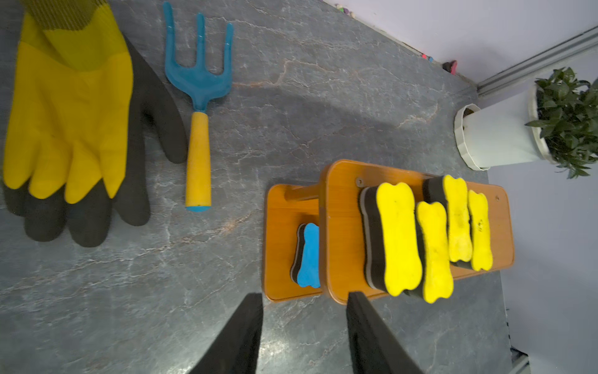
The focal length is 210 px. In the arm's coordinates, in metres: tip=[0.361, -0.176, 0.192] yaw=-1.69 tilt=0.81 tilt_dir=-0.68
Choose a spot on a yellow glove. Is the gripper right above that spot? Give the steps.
Yellow glove: at (68, 106)
Where the gripper would land: (229, 257)
Gap right in the image ≈ -0.147 m
Gap up in the image ≈ 0.130 m
Image right, in the arm's axes = (cos(yaw), sin(yaw)) = (cos(-1.69), sin(-1.69)) = (-0.119, -0.993)
Image up, in the arm's axes = (-sin(yaw), cos(yaw)) = (0.993, -0.119)
Move = gap right * image right + gap up * image up = -0.147 * (-0.119, -0.993) + 0.130 * (0.993, -0.119) = (0.147, 0.131) m
New position = tip + move = (0.361, -0.176) + (0.147, 0.131) = (0.508, -0.045) m
Distance to move = sqrt(0.147^2 + 0.131^2) = 0.197 m
Lined up (within 0.02 m)? 0.197 >= 0.02, so no
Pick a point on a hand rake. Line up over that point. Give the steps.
Hand rake: at (199, 129)
Where the gripper would land: (229, 257)
Gap right in the image ≈ -0.043 m
Gap up in the image ≈ 0.131 m
Image right, in the arm's axes = (cos(yaw), sin(yaw)) = (cos(-1.69), sin(-1.69)) = (-0.119, -0.993)
Image up, in the arm's axes = (-sin(yaw), cos(yaw)) = (0.993, -0.119)
Move = gap right * image right + gap up * image up = -0.043 * (-0.119, -0.993) + 0.131 * (0.993, -0.119) = (0.135, 0.027) m
New position = tip + move = (0.361, -0.176) + (0.135, 0.027) = (0.496, -0.149) m
Distance to move = sqrt(0.135^2 + 0.027^2) = 0.138 m
Lined up before moving (within 0.02 m)? 0.138 >= 0.02, so no
